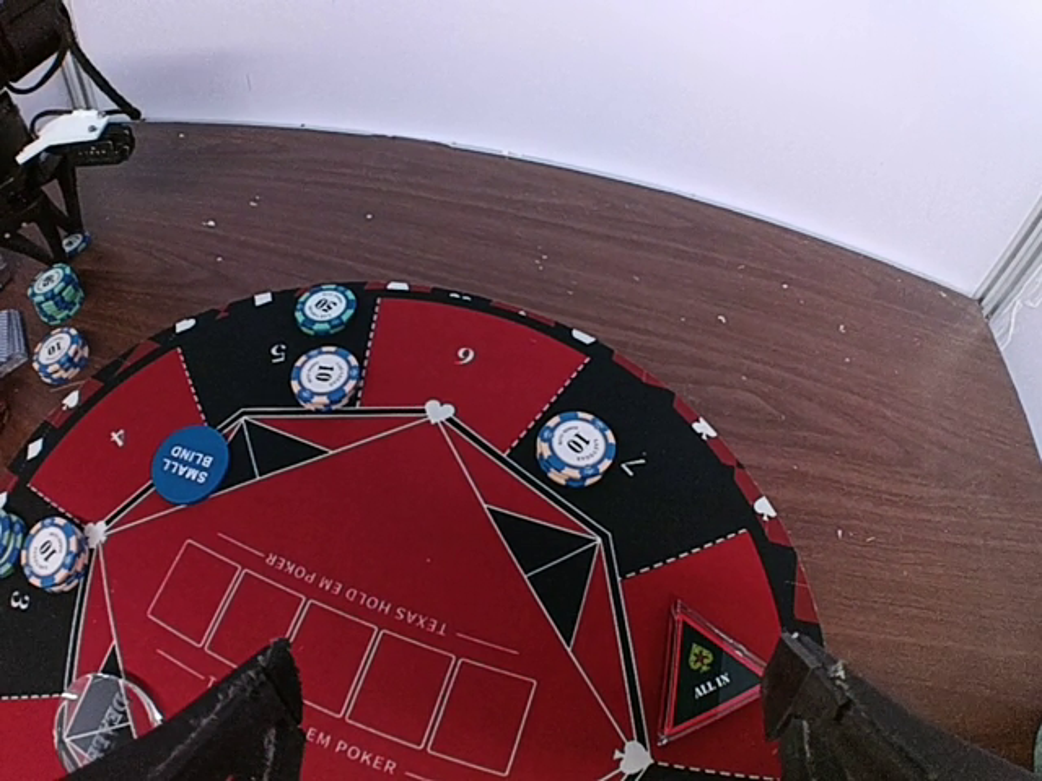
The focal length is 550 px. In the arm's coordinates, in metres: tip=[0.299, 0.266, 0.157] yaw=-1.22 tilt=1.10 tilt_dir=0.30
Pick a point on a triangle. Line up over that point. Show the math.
Triangle: pixel (559, 584)
Going straight down, the gripper lands at: (506, 731)
Offset right in the image ≈ 0.024 m
Offset up in the image ≈ 0.069 m
Image right, in the arm's axes = (cos(yaw), sin(yaw)) = (cos(-1.22), sin(-1.22)) = (0.344, -0.939)
Image up, in the arm's axes = (-sin(yaw), cos(yaw)) = (0.939, 0.344)
Move = offset right × image right + offset up × image up = 0.024 × (0.344, -0.939) + 0.069 × (0.939, 0.344) = (0.073, 0.001) m
Goal = tip + move = (0.299, 0.266) + (0.073, 0.001) = (0.372, 0.267) m
Length of the move = √(0.073² + 0.001²) = 0.073 m
Already lined up (within 0.02 m)? 0.073 ≥ 0.02, so no
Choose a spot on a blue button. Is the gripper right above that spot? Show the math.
Blue button: pixel (189, 464)
Going straight down, the gripper lands at: (506, 731)
Offset right in the image ≈ -0.173 m
Offset up in the image ≈ 0.117 m
Image right, in the arm's axes = (cos(yaw), sin(yaw)) = (cos(-1.22), sin(-1.22)) = (0.344, -0.939)
Image up, in the arm's axes = (-sin(yaw), cos(yaw)) = (0.939, 0.344)
Move = offset right × image right + offset up × image up = -0.173 × (0.344, -0.939) + 0.117 × (0.939, 0.344) = (0.050, 0.203) m
Goal = tip + move = (0.299, 0.266) + (0.050, 0.203) = (0.349, 0.469) m
Length of the move = √(0.050² + 0.203²) = 0.209 m
Lined up (within 0.02 m)? 0.209 ≥ 0.02, so no
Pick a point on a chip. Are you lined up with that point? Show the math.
Chip: pixel (577, 440)
Going straight down, the gripper lands at: (506, 731)
Offset right in the image ≈ 0.035 m
Offset up in the image ≈ 0.146 m
Image right, in the arm's axes = (cos(yaw), sin(yaw)) = (cos(-1.22), sin(-1.22)) = (0.344, -0.939)
Image up, in the arm's axes = (-sin(yaw), cos(yaw)) = (0.939, 0.344)
Move = offset right × image right + offset up × image up = 0.035 × (0.344, -0.939) + 0.146 × (0.939, 0.344) = (0.149, 0.017) m
Goal = tip + move = (0.299, 0.266) + (0.149, 0.017) = (0.448, 0.283) m
Length of the move = √(0.149² + 0.017²) = 0.150 m
Lined up (within 0.02 m)? 0.150 ≥ 0.02, so no
